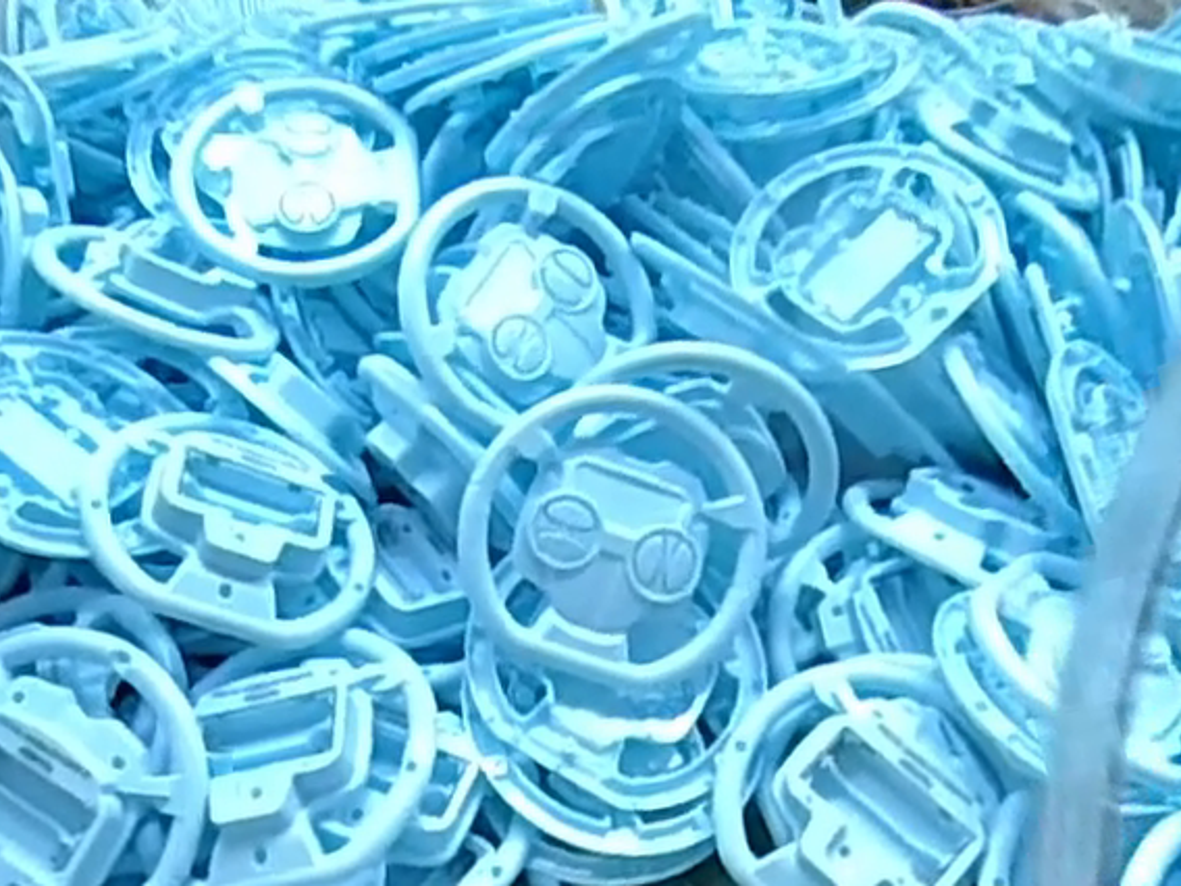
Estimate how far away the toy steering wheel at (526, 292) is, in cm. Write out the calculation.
Edge pixels: (412, 358), (624, 235)
Physical span ≈ 9.3 cm
Apparent span = sqrt((624 - 412)^2 + (358 - 235)^2) = 245 px
Focal length ≈ 1360 px
Depth = focal length * physical span / apparent span = 1360 * 9.3 / 245 = 51.6 cm
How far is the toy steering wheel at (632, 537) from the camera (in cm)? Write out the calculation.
Edge pixels: (457, 537), (768, 537)
Physical span ≈ 10.9 cm
Apparent span = 768 - 457 = 311 px
Depth = focal length * physical span / apparent span = 1360 * 10.9 / 311 = 47.7 cm
